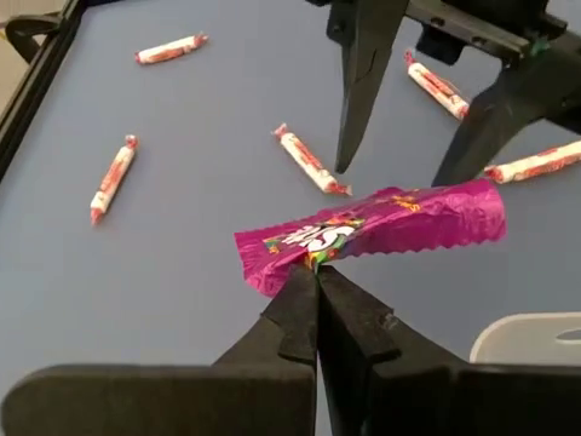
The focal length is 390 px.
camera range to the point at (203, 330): 25.6 centimetres
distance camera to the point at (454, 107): 30.0 centimetres
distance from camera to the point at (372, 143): 30.8 centimetres
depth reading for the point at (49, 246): 31.9 centimetres
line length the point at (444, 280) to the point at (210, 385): 23.3 centimetres
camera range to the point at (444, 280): 24.3 centimetres
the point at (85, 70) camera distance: 44.4 centimetres
